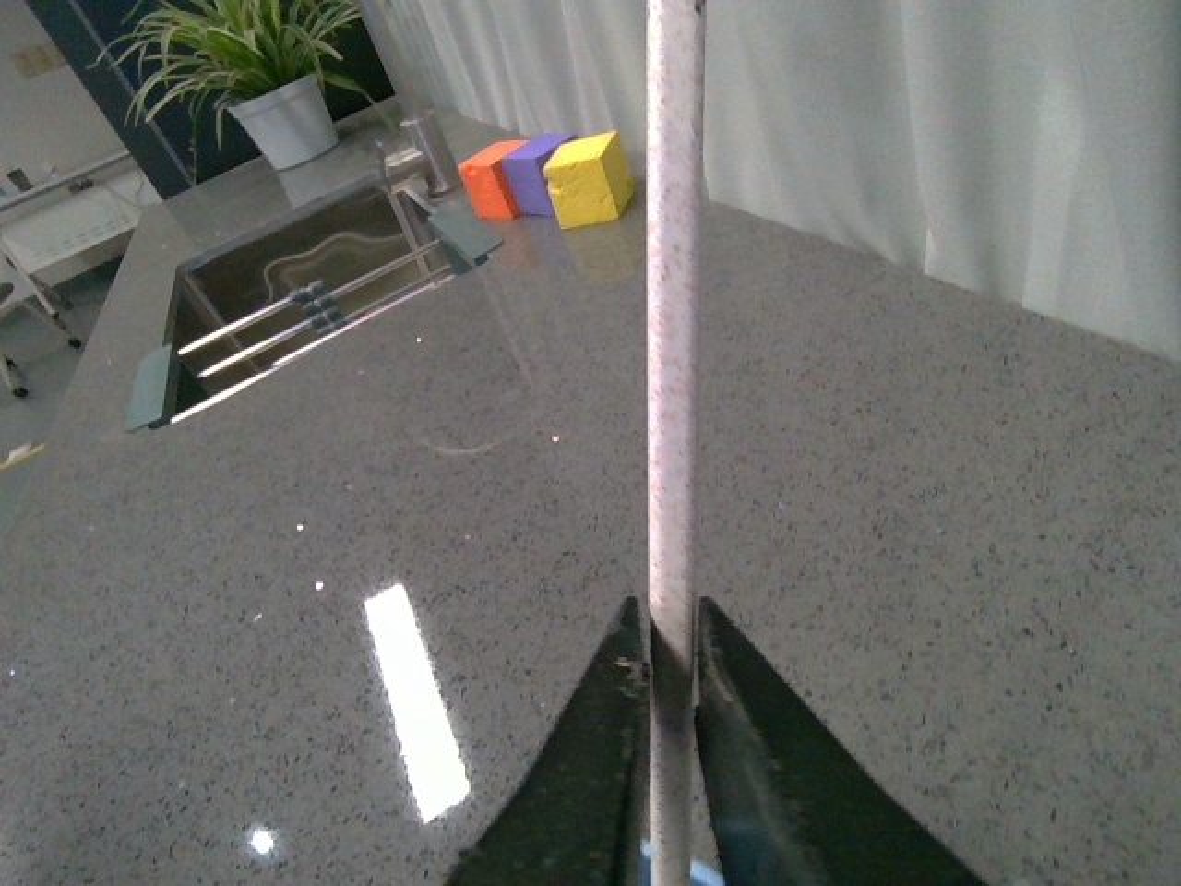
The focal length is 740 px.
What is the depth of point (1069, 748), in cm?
22.0
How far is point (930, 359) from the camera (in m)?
0.383
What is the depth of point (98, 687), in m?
0.381
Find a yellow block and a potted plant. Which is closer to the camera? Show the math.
Yellow block: pixel (587, 176), depth: about 64.1 cm
Potted plant: pixel (248, 56), depth: about 117.3 cm
Comparison: 64.1 < 117.3
Closer: yellow block
